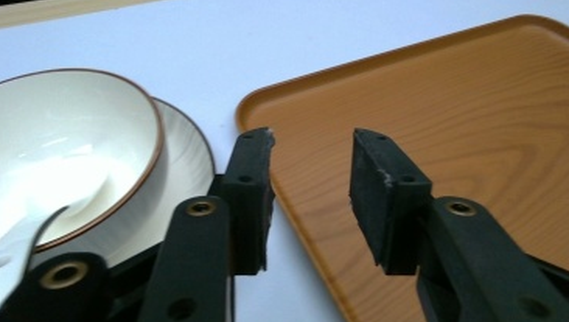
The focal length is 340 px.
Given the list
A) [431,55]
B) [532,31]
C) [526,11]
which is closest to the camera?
[431,55]

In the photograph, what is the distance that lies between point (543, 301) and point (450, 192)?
0.613ft

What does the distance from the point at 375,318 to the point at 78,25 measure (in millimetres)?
376

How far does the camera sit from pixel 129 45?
0.318 metres

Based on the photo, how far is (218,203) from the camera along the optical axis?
0.076m

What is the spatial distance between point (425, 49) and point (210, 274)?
0.332 metres

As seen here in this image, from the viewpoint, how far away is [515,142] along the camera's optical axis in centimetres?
25.6

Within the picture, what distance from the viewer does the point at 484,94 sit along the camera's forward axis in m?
0.292

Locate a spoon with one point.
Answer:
(6, 263)

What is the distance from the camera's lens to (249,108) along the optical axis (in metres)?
0.265

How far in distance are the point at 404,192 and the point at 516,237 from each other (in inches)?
6.97

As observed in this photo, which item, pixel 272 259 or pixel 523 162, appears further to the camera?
pixel 523 162

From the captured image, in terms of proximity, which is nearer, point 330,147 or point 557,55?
point 330,147

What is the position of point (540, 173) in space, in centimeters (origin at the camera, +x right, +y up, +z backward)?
(18.4, -0.9, -23.9)

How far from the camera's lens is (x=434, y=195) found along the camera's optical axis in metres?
0.222

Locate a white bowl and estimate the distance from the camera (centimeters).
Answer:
[48, 147], 19.4 centimeters

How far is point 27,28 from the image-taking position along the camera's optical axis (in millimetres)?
333

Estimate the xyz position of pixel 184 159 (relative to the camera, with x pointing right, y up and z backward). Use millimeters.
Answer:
(-66, 1, -222)

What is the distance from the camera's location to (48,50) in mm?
312
